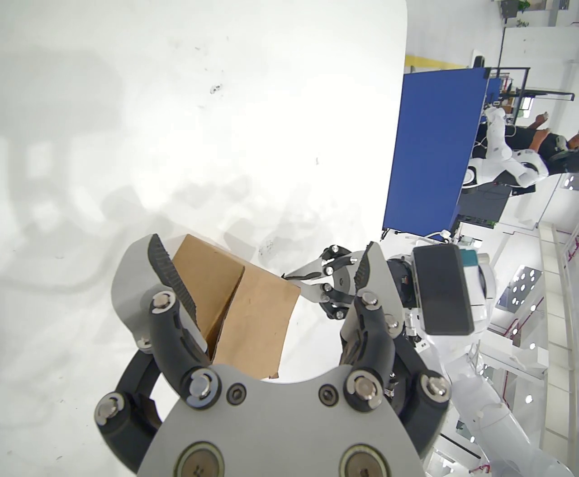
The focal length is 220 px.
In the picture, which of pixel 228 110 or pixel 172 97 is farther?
pixel 228 110

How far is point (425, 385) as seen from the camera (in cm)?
6.9

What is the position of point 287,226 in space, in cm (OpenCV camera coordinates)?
(0.7, -2.4, 28.8)

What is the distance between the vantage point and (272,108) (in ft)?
0.703

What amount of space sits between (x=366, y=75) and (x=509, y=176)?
2.122 metres

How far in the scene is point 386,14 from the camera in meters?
0.305

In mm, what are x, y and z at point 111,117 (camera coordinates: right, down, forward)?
(-106, -79, 128)

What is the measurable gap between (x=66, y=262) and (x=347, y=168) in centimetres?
36.2

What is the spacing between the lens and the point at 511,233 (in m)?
5.281

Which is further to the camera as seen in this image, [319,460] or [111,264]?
[111,264]

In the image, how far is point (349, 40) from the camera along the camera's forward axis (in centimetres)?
26.6

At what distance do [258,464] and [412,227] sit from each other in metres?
1.077

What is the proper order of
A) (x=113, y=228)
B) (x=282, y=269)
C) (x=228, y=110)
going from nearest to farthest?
1. (x=113, y=228)
2. (x=228, y=110)
3. (x=282, y=269)

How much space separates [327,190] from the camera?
33.4 centimetres

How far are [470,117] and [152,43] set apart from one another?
0.892 meters

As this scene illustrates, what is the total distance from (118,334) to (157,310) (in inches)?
5.27

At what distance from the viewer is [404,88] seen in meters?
0.729

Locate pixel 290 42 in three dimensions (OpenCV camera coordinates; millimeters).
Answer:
(8, -201, 205)

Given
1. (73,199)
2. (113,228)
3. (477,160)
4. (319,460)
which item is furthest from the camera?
(477,160)

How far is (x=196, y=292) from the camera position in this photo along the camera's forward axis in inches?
6.11

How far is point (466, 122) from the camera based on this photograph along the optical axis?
65.2 centimetres

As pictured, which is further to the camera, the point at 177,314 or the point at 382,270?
the point at 382,270

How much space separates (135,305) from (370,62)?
42.6cm
